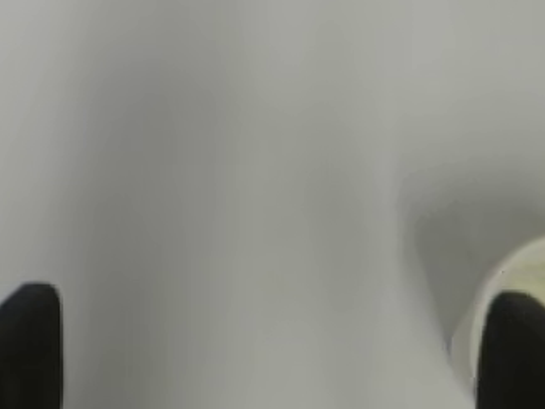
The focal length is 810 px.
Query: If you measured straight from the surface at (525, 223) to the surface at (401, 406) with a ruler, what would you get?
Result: 9.6 cm
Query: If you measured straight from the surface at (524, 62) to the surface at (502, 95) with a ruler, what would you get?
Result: 2.0 cm
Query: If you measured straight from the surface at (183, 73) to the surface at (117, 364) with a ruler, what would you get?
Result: 13.6 cm
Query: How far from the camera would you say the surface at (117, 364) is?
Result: 35.5 cm
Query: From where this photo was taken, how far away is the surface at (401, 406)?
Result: 34.7 cm
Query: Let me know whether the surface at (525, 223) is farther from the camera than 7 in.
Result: yes
